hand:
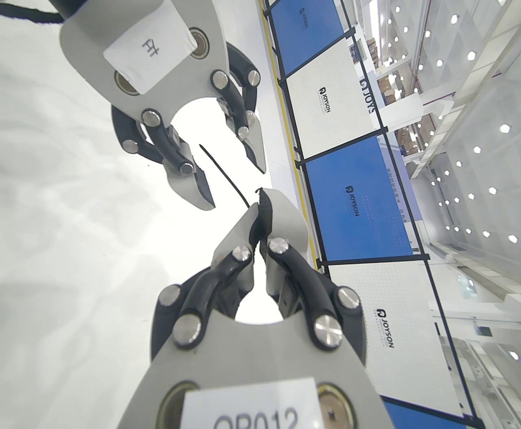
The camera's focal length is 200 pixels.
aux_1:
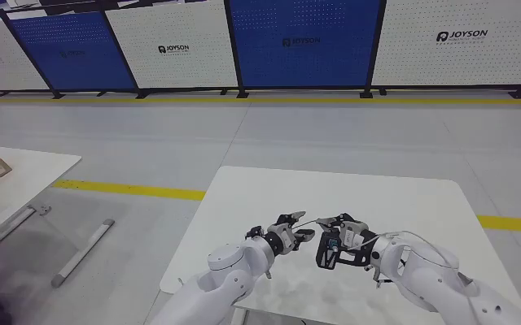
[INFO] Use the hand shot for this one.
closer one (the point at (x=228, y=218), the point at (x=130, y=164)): The point at (x=130, y=164)
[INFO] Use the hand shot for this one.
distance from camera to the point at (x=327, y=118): 2.50 m
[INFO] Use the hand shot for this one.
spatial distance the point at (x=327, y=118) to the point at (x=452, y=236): 6.67 m
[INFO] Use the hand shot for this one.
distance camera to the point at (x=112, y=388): 0.20 m
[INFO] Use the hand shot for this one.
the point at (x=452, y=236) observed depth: 5.94 m
